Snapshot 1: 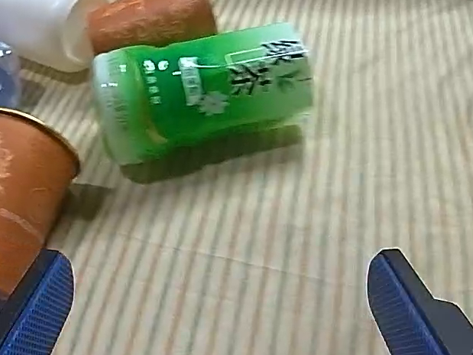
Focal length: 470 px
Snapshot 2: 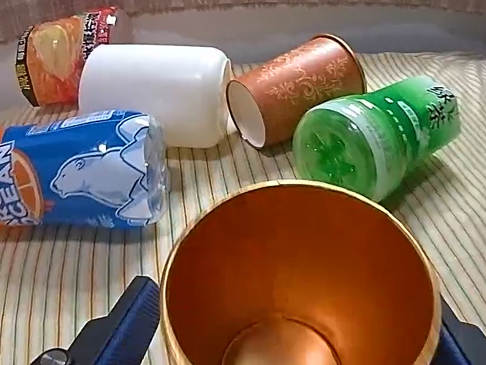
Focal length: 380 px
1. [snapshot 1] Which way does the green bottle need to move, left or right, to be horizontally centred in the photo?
right
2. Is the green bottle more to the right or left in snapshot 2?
right
